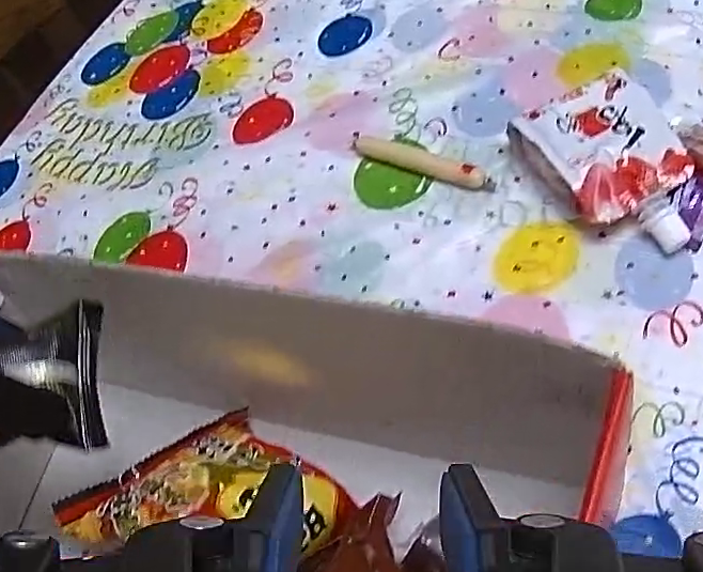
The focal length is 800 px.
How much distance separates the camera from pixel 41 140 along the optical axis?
551 mm

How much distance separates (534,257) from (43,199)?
0.33 meters

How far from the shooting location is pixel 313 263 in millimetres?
417

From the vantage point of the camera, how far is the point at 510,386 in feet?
0.86

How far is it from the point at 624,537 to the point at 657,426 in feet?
0.17

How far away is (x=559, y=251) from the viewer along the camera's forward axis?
38.1 cm

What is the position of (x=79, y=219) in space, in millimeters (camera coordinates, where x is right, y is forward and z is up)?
(-172, 485, 42)

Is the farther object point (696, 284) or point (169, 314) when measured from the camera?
point (696, 284)

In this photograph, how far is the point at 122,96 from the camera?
55.4cm

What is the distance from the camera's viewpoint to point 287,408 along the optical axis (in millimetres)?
346

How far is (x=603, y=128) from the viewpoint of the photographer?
1.249 ft

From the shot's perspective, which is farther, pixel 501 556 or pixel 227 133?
pixel 227 133

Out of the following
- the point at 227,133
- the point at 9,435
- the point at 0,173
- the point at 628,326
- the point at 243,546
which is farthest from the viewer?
the point at 0,173

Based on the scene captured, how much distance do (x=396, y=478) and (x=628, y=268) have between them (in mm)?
147

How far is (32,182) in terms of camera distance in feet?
1.73

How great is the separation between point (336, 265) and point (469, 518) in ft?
1.00

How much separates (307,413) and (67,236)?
22.7 centimetres

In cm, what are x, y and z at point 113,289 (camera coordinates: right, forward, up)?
(-9.6, 31.5, -0.1)

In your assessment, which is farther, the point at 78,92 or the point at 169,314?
the point at 78,92

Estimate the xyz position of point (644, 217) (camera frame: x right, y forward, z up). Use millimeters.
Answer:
(140, 365, 33)

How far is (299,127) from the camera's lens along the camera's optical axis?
479mm

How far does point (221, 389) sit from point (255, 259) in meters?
0.10

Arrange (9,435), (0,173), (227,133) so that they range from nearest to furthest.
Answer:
(9,435) < (227,133) < (0,173)
